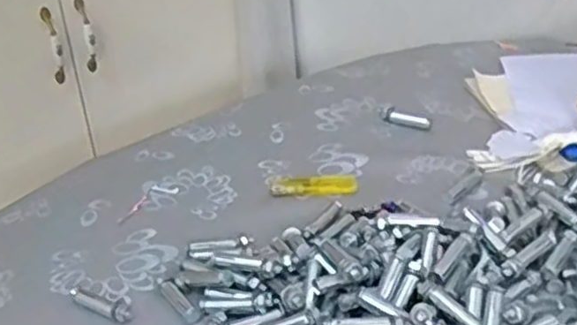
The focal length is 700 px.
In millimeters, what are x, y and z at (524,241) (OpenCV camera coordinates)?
(176, 60, 541)

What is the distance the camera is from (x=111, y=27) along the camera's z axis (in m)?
1.256

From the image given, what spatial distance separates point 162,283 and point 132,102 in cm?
90.4

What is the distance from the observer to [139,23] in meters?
1.301

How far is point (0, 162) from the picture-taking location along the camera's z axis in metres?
1.268

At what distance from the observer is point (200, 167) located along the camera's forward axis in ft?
2.209

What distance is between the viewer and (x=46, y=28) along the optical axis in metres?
1.178

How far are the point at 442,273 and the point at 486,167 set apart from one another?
18.0 centimetres

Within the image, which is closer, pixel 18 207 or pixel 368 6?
pixel 18 207

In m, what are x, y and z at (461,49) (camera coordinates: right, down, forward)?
(0.201, -0.131, 0.851)

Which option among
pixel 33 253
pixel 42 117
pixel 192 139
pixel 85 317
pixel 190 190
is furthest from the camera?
pixel 42 117

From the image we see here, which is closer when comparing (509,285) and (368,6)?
(509,285)

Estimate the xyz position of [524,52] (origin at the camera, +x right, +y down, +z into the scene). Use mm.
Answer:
(273, -127, 855)

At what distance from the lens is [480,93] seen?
0.765 meters

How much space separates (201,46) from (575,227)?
39.05 inches

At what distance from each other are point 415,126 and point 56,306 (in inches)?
15.58

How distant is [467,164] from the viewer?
2.151 feet

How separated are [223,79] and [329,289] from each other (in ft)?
3.337

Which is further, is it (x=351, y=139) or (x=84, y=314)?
(x=351, y=139)

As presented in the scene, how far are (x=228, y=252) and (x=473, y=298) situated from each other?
189 mm

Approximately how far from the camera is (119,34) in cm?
127.8

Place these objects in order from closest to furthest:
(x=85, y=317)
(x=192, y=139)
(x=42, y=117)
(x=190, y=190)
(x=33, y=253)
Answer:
(x=85, y=317), (x=33, y=253), (x=190, y=190), (x=192, y=139), (x=42, y=117)

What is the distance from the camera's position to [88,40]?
1226mm
